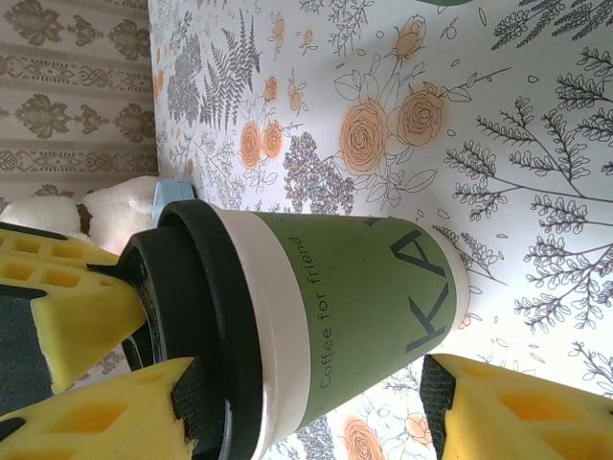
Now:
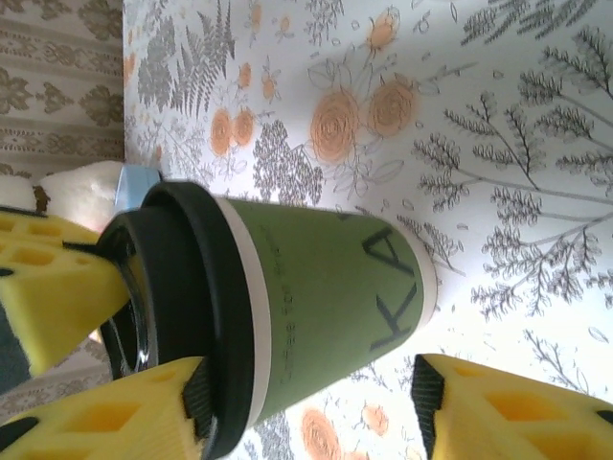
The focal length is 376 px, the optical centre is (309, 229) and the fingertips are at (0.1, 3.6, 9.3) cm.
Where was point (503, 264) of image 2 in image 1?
[547, 275]
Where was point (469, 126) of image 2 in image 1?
[505, 133]
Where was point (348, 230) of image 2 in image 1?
[376, 234]
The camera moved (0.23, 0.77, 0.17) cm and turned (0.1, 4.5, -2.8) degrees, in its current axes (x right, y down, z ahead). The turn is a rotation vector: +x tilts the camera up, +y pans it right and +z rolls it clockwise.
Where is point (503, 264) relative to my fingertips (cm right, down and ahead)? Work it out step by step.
Match in image 1: (547, 275)
Lens distortion: small
Without the rotation = (547, 275) rotated by (-0.1, -4.5, 2.8) degrees = (505, 284)
Parallax in y = 284 − 264 = 20 px
Pixels from centre = 284 − 229 = 55 px
Depth = (focal length × move down − pixels from centre × move ahead) ÷ parallax = (376 × 0.77 − 55 × 0.17) ÷ 20 = (289.52 − 9.35) ÷ 20 = 280.17 ÷ 20 = 14.0 cm
Right of the camera = (x − centre x) × depth ÷ focal length = (503 − 309) × 14.0 ÷ 376 = 7.2 cm
Down from the camera = (y − centre y) × depth ÷ focal length = (264 − 229) × 14.0 ÷ 376 = 1.3 cm
From the fingertips = (right, down, depth) − fingertips = (7.2, 1.3, 14.0) − (0.1, 3.6, 9.3) = (7.1, -2.3, 4.7) cm
Between the fingers? no
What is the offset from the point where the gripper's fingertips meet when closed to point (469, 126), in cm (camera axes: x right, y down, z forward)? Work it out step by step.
Match in image 1: (505, 133)
Lens distortion: small
Without the rotation = (505, 133) rotated by (-0.1, -4.5, 2.8) degrees = (473, 146)
Parallax in y = 146 − 126 = 20 px
Pixels from centre = 146 − 229 = -83 px
Depth = (focal length × move down − pixels from centre × move ahead) ÷ parallax = (376 × 0.77 − (-83) × 0.17) ÷ 20 = (289.52 − (-14.11)) ÷ 20 = 303.63 ÷ 20 = 15.2 cm
Right of the camera = (x − centre x) × depth ÷ focal length = (469 − 309) × 15.2 ÷ 376 = 6.5 cm
Down from the camera = (y − centre y) × depth ÷ focal length = (126 − 229) × 15.2 ÷ 376 = -4.2 cm
From the fingertips = (right, down, depth) − fingertips = (6.5, -4.2, 15.2) − (0.1, 3.6, 9.3) = (6.4, -7.8, 5.9) cm
Between the fingers? no
